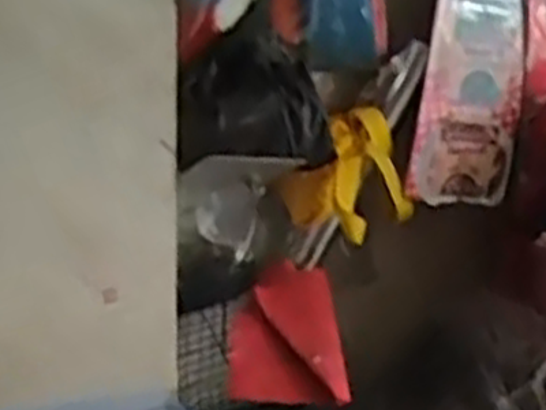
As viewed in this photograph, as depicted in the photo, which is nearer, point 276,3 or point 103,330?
point 103,330

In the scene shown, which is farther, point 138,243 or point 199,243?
point 199,243

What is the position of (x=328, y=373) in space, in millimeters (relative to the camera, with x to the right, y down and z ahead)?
(54, 165, 1059)

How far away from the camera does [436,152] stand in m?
1.225

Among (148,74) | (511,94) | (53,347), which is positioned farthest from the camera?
(511,94)

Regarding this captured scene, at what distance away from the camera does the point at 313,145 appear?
3.493 ft

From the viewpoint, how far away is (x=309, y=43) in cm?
119.9

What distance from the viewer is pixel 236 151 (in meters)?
1.086

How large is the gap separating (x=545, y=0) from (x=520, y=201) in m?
0.241

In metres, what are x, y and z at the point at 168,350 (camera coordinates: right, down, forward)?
(-0.104, 0.145, 1.093)

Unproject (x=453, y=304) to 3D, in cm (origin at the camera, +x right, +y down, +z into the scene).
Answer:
(21.7, 11.9, 128.8)

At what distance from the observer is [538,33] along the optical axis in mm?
1260

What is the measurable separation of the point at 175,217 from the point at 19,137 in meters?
0.177

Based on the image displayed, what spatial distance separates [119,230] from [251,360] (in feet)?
0.606

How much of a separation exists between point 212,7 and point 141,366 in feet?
1.182

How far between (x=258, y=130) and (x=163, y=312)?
8.02 inches

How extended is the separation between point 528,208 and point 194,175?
17.65 inches

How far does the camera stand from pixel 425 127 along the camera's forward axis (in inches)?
47.82

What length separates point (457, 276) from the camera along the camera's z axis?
1.285 m

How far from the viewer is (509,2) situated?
4.051ft

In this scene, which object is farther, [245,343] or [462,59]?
[462,59]

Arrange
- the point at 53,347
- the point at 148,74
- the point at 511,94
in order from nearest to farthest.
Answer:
the point at 53,347 → the point at 148,74 → the point at 511,94

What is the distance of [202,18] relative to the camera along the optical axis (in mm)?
1065
